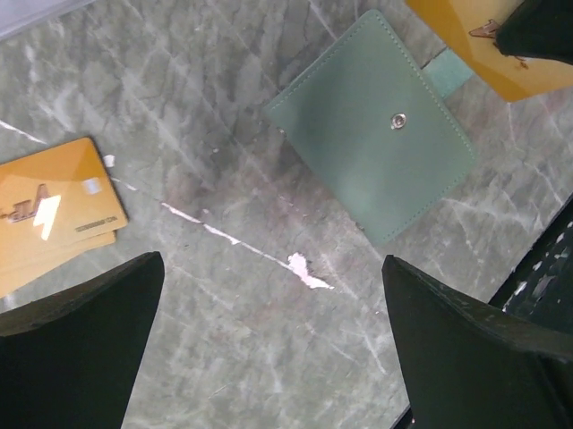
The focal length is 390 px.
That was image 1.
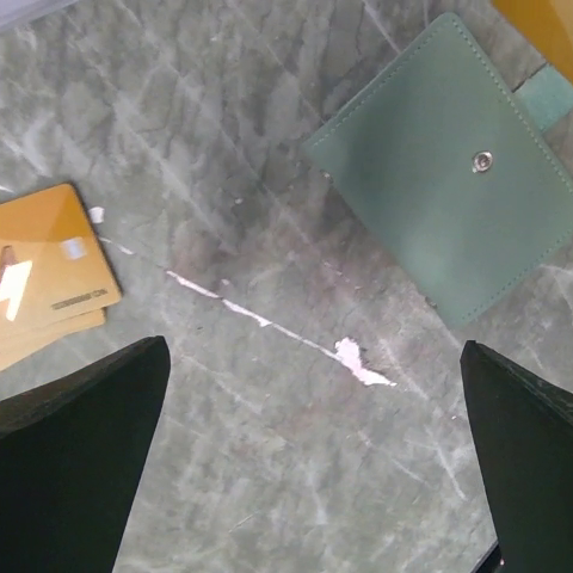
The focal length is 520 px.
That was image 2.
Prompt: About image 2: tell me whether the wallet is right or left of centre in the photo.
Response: right

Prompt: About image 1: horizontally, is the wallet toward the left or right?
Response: right

